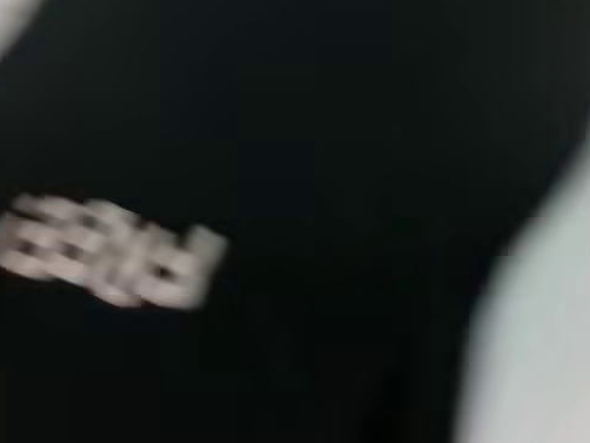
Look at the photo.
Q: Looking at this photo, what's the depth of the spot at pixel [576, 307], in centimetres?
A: 31.6 cm
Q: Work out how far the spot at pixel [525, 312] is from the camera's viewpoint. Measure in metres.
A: 0.325 m
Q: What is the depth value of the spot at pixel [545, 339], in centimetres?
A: 31.4 cm
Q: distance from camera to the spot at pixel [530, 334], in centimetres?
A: 31.8 cm
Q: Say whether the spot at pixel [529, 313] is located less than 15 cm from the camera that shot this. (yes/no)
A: no
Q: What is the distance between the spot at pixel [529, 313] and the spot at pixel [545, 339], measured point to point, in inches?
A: 0.6 in
